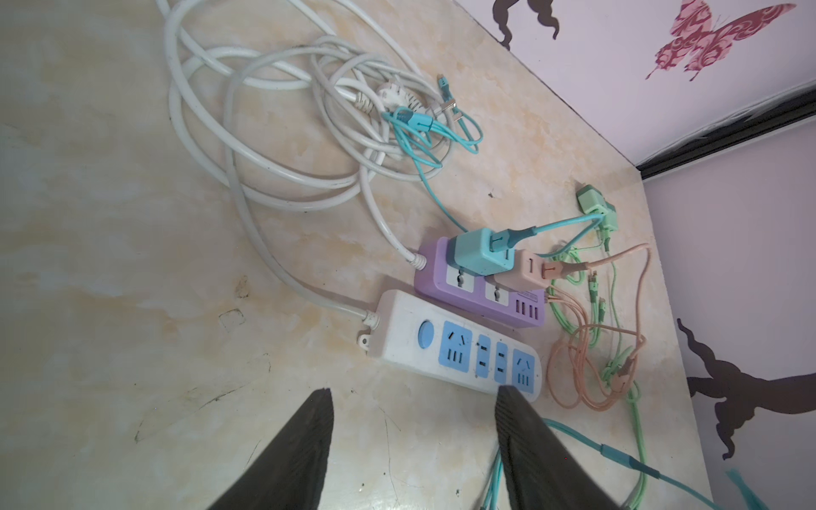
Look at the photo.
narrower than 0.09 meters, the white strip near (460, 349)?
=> Yes.
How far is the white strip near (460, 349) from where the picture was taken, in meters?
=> Estimated at 0.248 meters.
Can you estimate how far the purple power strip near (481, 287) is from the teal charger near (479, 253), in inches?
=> approx 2.4 inches
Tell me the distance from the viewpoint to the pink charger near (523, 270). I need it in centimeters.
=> Around 24.8 centimeters.
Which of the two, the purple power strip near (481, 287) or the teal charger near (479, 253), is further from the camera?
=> Looks like the purple power strip.
